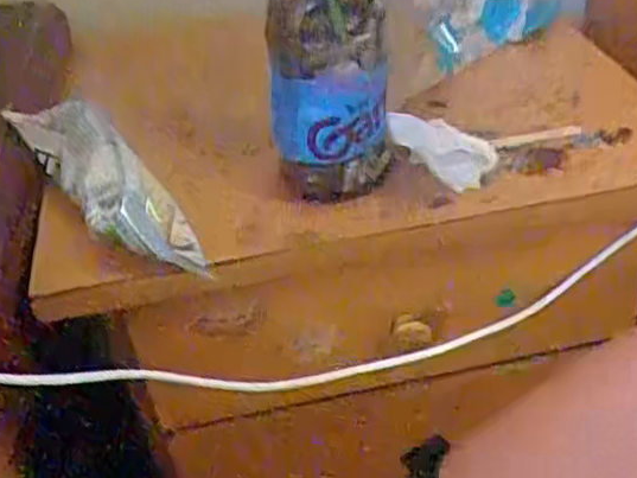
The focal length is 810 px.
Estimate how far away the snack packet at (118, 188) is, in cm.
45.0
